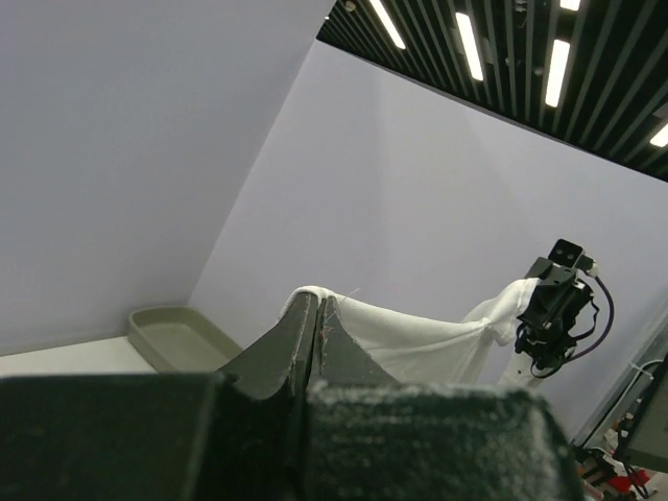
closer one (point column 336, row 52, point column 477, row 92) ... point column 336, row 52
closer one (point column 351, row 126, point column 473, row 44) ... point column 351, row 126
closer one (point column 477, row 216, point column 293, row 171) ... point column 477, row 216
